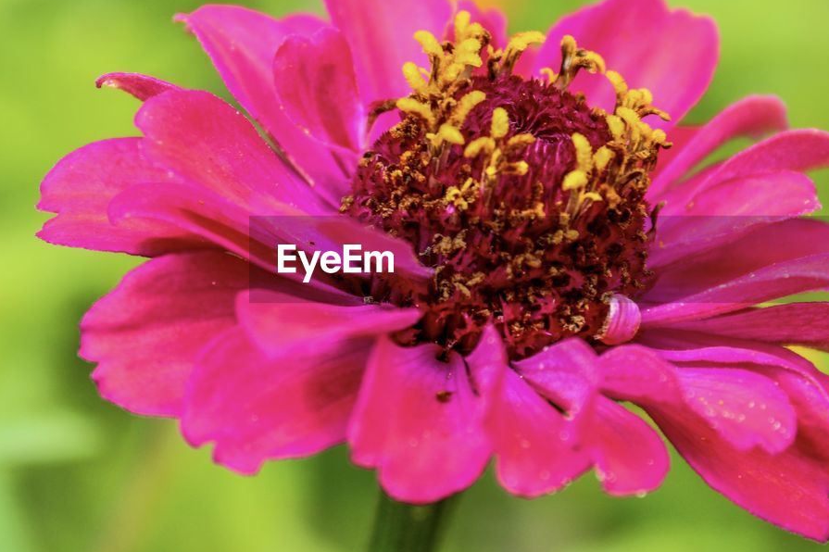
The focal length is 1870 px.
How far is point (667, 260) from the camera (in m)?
0.15
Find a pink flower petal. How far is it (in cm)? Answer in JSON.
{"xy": [753, 469], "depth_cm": 12.6}
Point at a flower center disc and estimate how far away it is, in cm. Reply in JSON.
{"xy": [508, 193], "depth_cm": 14.0}
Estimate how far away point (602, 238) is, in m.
0.14
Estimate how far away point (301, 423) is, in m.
0.12
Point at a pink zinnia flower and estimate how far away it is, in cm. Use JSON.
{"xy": [479, 253], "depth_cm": 13.8}
